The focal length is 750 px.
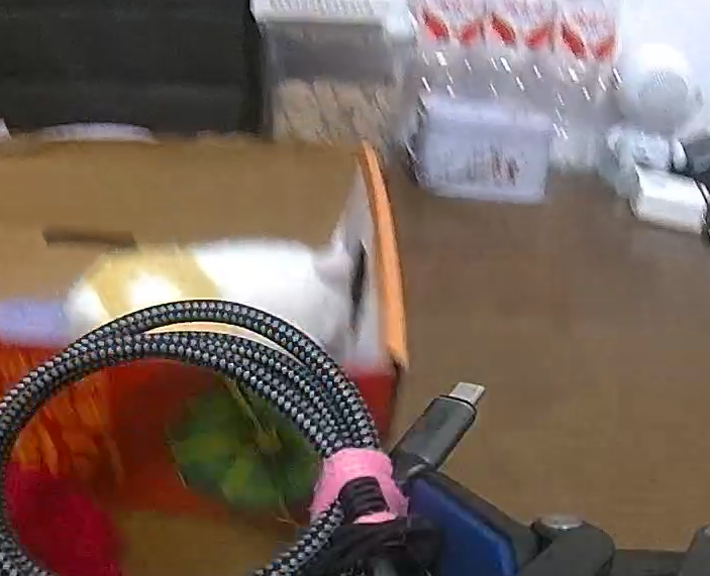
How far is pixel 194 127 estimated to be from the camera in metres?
0.576

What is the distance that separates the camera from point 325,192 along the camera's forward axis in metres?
0.422

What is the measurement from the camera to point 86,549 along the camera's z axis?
0.626 ft

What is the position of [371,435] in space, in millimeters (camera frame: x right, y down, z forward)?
(4, 28, 145)

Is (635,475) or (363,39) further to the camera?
(363,39)

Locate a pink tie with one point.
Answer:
(353, 481)

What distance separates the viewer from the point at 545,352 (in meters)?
0.374

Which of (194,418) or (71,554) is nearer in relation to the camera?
(71,554)

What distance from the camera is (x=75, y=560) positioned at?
0.185 metres

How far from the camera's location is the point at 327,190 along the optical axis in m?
0.422

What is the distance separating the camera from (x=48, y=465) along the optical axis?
9.09 inches

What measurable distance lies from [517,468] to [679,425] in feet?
0.313

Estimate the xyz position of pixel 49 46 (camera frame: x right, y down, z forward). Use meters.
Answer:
(-0.241, -0.200, 0.556)

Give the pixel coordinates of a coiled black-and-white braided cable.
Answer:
[34, 433]

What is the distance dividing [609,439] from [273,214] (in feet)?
0.731

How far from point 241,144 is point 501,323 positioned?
0.560 ft

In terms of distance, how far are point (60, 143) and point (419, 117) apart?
295 mm

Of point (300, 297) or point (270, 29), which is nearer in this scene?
point (300, 297)

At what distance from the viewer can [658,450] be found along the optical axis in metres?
0.308
